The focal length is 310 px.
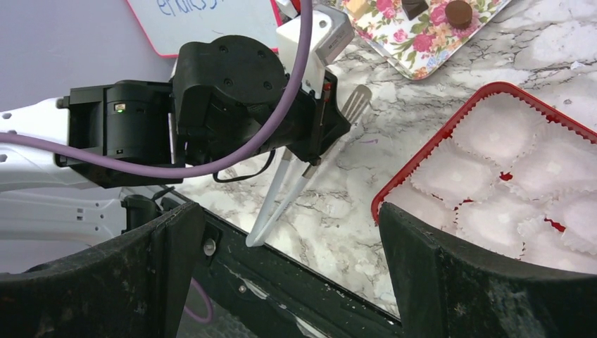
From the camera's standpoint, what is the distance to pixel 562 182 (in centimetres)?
28.1

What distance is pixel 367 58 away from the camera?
429 mm

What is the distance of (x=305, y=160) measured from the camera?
0.34 metres

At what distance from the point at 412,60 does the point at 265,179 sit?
0.28m

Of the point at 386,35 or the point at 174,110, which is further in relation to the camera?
the point at 386,35

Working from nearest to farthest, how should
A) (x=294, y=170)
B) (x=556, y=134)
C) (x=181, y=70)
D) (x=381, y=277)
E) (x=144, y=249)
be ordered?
(x=144, y=249), (x=181, y=70), (x=556, y=134), (x=381, y=277), (x=294, y=170)

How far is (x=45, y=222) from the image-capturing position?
0.38 m

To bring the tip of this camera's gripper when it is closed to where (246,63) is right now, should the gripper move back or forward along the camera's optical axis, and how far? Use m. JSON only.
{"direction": "forward", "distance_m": 0.059}

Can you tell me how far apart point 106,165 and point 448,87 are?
35.8cm

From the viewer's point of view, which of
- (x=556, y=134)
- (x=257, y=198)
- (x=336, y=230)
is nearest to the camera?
(x=556, y=134)

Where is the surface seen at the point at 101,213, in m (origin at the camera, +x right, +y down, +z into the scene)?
(-0.285, 0.061, 0.435)

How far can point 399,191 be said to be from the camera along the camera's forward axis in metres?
0.35

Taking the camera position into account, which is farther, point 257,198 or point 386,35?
point 257,198

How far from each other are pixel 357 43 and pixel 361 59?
0.03m

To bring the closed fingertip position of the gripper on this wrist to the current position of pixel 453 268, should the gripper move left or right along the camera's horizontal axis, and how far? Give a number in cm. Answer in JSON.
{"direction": "right", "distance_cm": 4.4}

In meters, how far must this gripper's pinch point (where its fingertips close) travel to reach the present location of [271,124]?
0.07

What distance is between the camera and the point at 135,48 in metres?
0.69

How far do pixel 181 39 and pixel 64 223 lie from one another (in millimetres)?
414

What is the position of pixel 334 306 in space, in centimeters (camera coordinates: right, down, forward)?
(4.4, 17.7, 39.8)

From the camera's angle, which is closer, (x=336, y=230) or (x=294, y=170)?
(x=336, y=230)

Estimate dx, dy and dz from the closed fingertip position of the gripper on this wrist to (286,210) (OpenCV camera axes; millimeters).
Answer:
(-15, 40, 317)

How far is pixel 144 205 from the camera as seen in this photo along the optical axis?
492mm

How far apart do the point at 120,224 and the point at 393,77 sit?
44.5 centimetres

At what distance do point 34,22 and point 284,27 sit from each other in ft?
1.90

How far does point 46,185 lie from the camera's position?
240 millimetres

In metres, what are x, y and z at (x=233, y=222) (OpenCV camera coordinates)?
(-0.115, 0.089, 0.525)

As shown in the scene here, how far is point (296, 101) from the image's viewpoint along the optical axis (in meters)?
0.29
